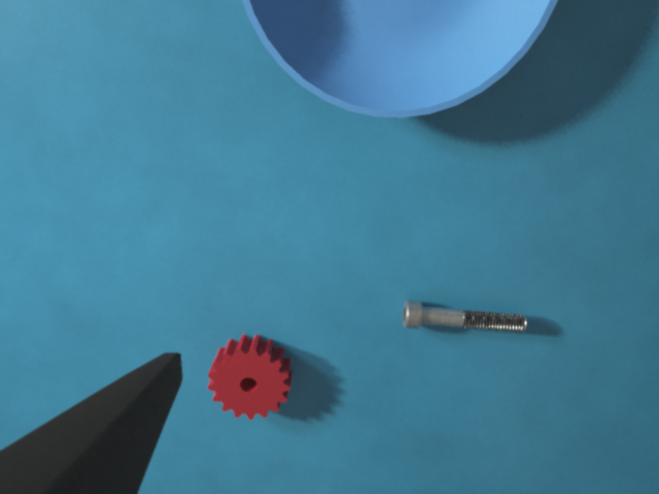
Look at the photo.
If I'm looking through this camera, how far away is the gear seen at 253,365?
Around 30.5 cm.
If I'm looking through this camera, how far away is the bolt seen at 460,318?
Around 29.8 cm.
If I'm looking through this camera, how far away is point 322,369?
Around 32.4 cm.
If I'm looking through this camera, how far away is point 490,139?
Around 27.8 cm.
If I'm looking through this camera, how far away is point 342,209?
Around 29.1 cm.
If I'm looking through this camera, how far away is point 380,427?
Around 33.7 cm.
